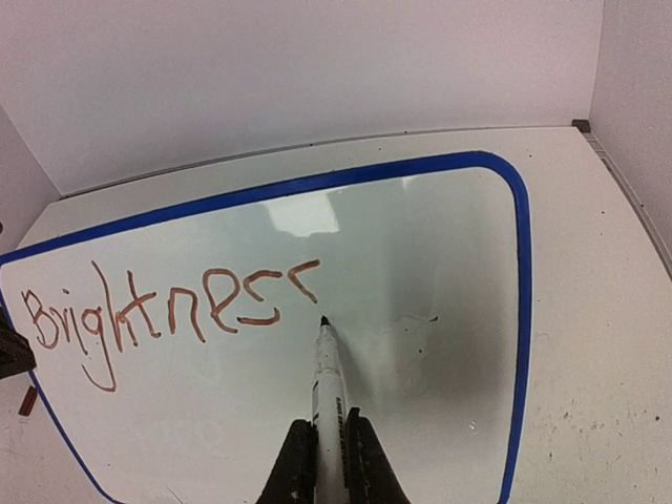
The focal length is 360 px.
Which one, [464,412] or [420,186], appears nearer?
[420,186]

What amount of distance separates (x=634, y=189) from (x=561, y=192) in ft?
0.354

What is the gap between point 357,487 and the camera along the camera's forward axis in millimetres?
61

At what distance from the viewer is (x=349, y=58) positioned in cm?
46.5

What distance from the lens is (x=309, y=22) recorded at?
43.1cm

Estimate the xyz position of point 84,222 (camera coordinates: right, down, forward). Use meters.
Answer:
(-0.468, -0.058, 0.588)

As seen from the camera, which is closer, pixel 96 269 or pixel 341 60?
pixel 96 269

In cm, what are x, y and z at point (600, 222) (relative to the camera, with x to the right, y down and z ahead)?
(29.7, -3.3, 31.7)

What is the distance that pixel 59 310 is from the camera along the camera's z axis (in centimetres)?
15.7

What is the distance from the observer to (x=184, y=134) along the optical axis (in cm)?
59.9

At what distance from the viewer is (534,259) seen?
0.311 m

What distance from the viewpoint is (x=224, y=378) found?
0.156 m

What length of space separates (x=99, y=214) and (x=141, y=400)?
21.86 inches

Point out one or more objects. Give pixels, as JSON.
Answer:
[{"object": "white marker", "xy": [329, 383]}]

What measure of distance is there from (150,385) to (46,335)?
77mm

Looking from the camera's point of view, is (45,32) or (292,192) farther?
(45,32)

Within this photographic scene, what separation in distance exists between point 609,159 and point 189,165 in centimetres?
70.5

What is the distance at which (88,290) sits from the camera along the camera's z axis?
0.150m
